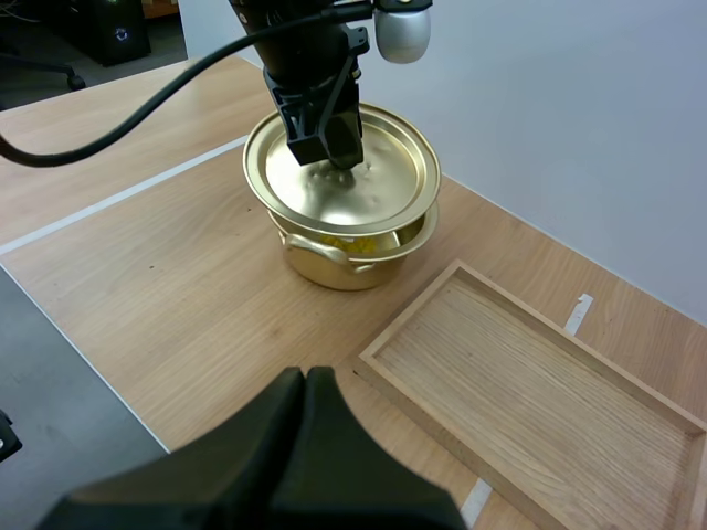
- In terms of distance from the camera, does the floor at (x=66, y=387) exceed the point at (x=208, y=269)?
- yep
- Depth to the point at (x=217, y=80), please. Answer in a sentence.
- Relative to the camera, the point at (x=217, y=80) sits at a depth of 64.0 cm.
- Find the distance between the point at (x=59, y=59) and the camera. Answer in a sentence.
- The depth of the point at (x=59, y=59) is 184.0 cm.
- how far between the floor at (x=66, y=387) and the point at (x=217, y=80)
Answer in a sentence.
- The distance from the floor at (x=66, y=387) to the point at (x=217, y=80) is 82.9 cm.
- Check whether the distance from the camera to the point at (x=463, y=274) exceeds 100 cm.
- nope
